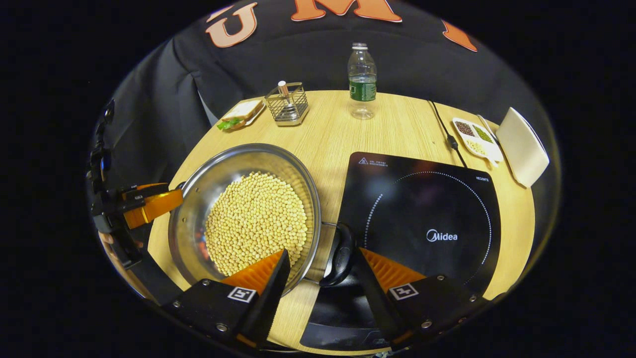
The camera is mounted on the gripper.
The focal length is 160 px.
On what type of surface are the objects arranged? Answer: The objects are arranged on a light wood-toned table.
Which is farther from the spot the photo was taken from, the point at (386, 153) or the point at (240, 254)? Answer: The point at (386, 153) sits farther back.
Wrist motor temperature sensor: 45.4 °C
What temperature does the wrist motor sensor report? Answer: 45.4 °C
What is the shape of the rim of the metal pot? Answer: Round
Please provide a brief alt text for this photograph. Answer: Gripper near a pot of beans and a cooktop
